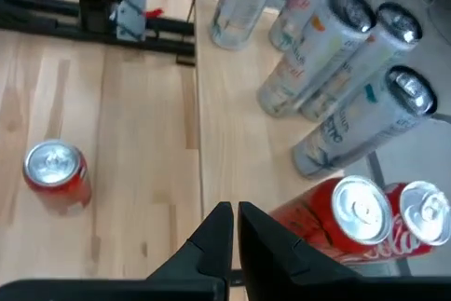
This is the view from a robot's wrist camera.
Q1. In the wrist camera image, which vertical direction is the white can seen at [336, 31] from the short red aluminium can seen at [338, 215]? Reply with down or up.
A1. up

Q2. Ignoring horizontal offset, is the pale can seen at [394, 102] down or up from the white can seen at [336, 31] in the frame?
A2. down

Q3. Does the width of the pale can seen at [394, 102] exceed 2 centimetres?
A3. yep

